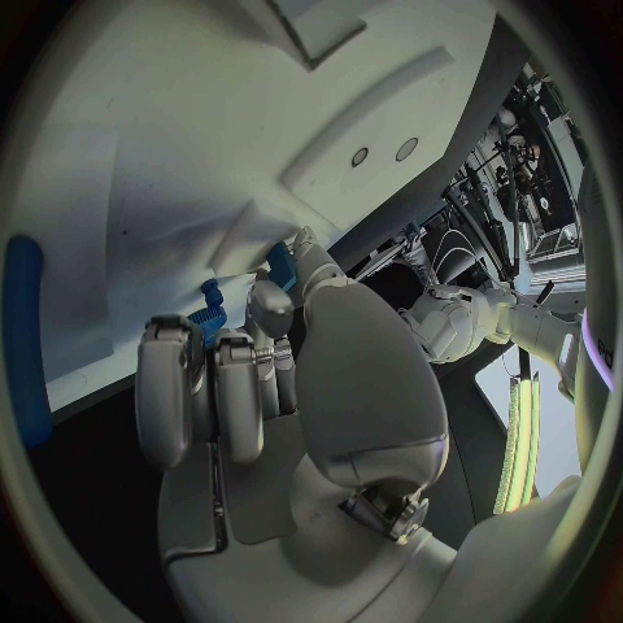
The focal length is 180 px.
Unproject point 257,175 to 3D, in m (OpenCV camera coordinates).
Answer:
(-0.023, -0.051, 0.072)

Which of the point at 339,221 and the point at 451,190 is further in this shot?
the point at 451,190

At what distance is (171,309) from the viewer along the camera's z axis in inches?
4.49

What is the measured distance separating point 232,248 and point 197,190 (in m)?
0.042

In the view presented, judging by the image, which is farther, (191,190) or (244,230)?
(244,230)

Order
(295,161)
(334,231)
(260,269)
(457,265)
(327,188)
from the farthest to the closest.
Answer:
1. (457,265)
2. (334,231)
3. (260,269)
4. (327,188)
5. (295,161)

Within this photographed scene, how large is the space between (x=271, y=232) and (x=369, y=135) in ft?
0.251

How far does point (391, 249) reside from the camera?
1.388 m

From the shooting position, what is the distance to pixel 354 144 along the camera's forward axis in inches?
3.00

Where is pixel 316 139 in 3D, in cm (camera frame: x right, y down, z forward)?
(0.5, -6.7, 7.0)

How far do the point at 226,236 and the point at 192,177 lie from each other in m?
0.044

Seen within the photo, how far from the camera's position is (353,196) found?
130 mm

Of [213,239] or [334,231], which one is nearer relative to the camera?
[213,239]

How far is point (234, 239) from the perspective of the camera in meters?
0.095

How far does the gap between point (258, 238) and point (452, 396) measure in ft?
8.327

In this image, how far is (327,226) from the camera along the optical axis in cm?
16.5

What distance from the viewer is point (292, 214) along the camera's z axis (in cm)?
11.7

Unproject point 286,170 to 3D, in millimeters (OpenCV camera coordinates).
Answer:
(-10, -58, 79)

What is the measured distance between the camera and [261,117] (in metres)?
0.048

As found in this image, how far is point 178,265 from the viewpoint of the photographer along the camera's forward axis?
0.084 m

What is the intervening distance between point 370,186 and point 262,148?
0.105 metres

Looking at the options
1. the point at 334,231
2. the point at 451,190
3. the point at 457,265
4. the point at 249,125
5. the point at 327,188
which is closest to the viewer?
the point at 249,125

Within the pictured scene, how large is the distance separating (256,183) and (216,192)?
0.020 m
